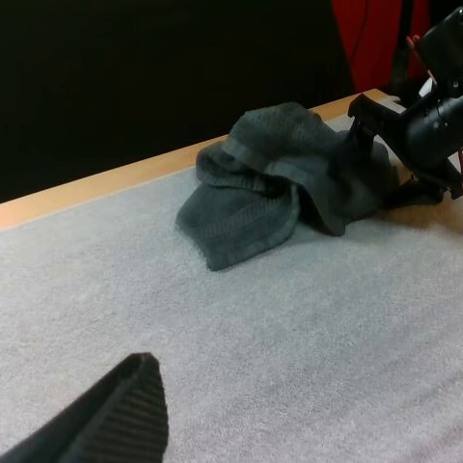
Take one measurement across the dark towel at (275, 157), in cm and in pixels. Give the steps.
Real span ≈ 13.8 cm
Opposite edges: (261, 109), (295, 226)
Span in pixels = √((295 − 261)² + (226 − 109)²) = 122 px
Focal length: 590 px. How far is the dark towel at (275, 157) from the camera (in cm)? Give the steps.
Depth = focal length × real span / span in pixels = 590 × 13.8 / 122 = 66.7 cm
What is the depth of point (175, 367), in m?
0.534
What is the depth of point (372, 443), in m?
0.475
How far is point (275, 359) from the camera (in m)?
0.542
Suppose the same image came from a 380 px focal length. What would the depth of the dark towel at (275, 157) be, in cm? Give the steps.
Depth = focal length × real span / span in pixels = 380 × 13.8 / 122 = 43.0 cm
